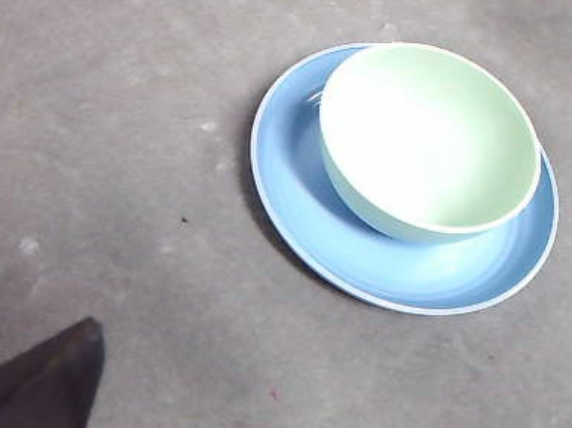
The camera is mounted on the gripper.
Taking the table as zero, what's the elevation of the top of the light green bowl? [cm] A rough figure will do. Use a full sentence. The top of the light green bowl is 6 centimetres above the table.
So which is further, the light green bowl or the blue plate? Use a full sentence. Of the light green bowl and the blue plate, the one farther from the camera is the light green bowl.
